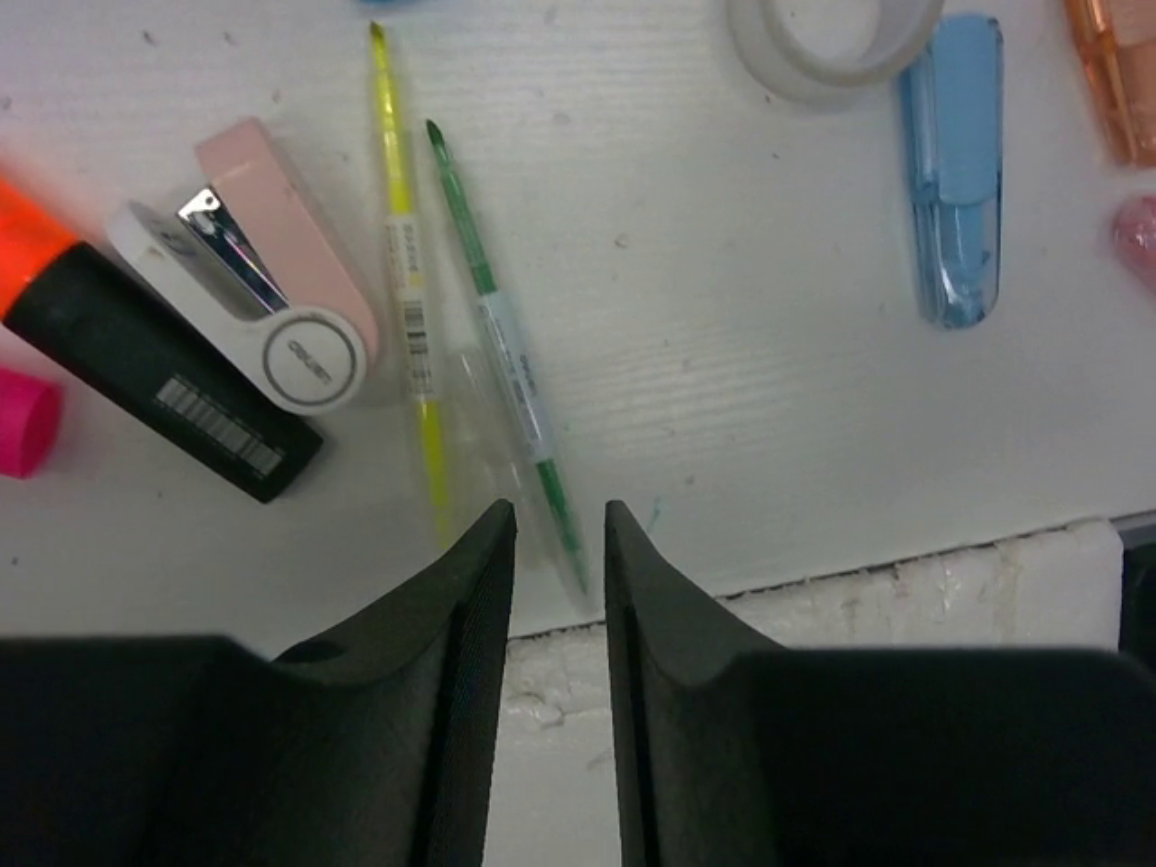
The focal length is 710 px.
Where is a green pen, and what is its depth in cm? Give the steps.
Position in the image: (499, 324)
Opposite edges: (443, 137), (582, 590)
Apparent span = √((582 − 443)² + (590 − 137)²) = 474 px
Actual span ≈ 13.5 cm
Distance from the camera = focal length × actual span / apparent span = 710 × 13.5 / 474 = 20.2 cm
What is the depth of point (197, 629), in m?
0.199
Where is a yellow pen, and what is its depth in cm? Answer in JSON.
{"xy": [403, 233], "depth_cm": 18.0}
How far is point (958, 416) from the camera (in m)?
0.228
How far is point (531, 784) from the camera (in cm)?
22.5
